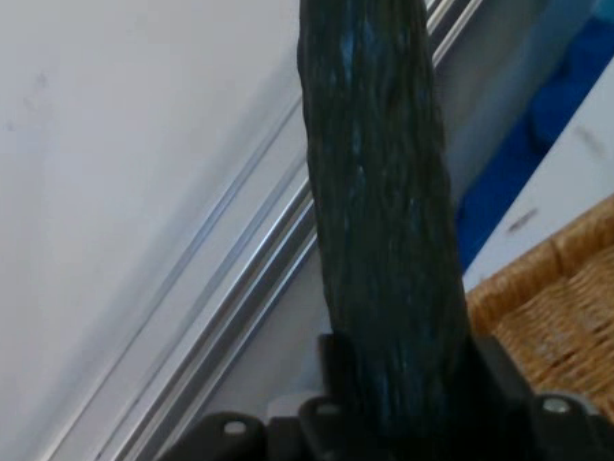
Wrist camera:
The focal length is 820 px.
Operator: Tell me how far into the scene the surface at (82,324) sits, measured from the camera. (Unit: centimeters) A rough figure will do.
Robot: around 52 centimeters
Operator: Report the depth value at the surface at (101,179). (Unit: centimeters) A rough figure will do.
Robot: around 49 centimeters
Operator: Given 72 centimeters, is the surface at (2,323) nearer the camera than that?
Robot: yes
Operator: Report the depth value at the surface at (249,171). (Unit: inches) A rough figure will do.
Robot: around 21 inches
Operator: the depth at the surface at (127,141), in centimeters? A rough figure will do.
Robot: around 49 centimeters
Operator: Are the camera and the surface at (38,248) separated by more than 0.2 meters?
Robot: yes
